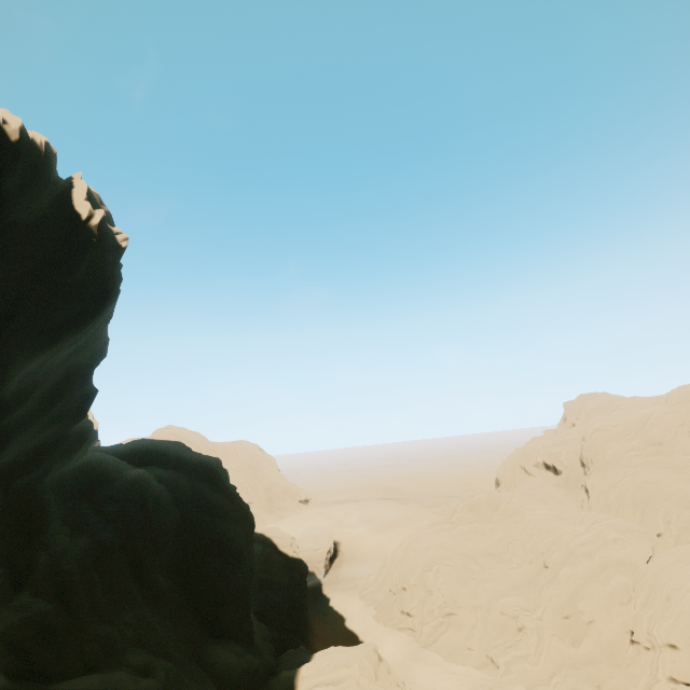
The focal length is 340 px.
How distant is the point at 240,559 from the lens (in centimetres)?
3262

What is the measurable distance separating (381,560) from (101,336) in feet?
206

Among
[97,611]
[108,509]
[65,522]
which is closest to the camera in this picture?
[97,611]

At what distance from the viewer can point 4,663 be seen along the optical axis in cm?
1338

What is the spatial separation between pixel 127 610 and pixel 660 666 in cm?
4556

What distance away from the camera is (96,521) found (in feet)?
75.7

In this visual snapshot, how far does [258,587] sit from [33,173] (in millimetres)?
48758

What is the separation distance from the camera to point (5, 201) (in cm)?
1423

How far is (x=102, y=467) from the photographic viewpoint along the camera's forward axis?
27609 mm

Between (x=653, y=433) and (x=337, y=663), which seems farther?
(x=653, y=433)

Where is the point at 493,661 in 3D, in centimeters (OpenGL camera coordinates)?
(1621, -3460, -3772)

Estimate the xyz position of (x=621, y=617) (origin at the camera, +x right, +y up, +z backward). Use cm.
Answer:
(2818, -2774, -3516)

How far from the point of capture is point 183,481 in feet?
112

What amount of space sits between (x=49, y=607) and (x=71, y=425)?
9.13 metres

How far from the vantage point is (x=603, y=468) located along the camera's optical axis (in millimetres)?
50312

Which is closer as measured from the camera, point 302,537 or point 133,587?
point 133,587

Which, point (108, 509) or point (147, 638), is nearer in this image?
point (147, 638)

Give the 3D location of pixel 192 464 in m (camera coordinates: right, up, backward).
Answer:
(-16.91, -13.21, -38.25)

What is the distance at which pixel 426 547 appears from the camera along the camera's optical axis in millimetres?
46688

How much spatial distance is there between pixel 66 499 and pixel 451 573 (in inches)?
1639

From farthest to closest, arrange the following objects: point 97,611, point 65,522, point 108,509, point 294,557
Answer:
point 294,557
point 108,509
point 65,522
point 97,611

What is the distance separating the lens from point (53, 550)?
1873 cm

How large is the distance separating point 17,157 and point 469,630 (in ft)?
183
